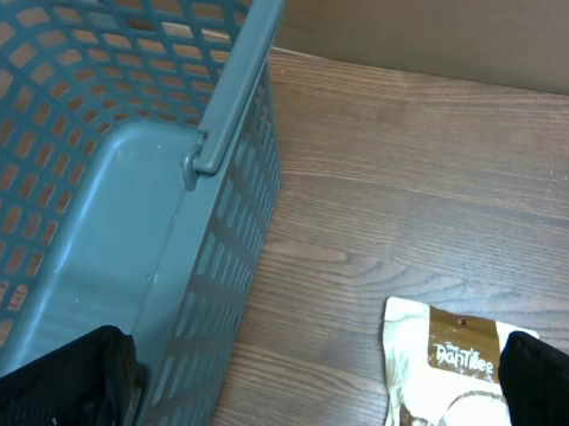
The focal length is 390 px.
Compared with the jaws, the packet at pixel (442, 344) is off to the right.
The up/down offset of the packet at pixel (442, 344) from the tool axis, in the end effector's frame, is 203 millimetres down.
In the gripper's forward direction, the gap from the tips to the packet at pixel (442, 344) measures 205 millimetres.
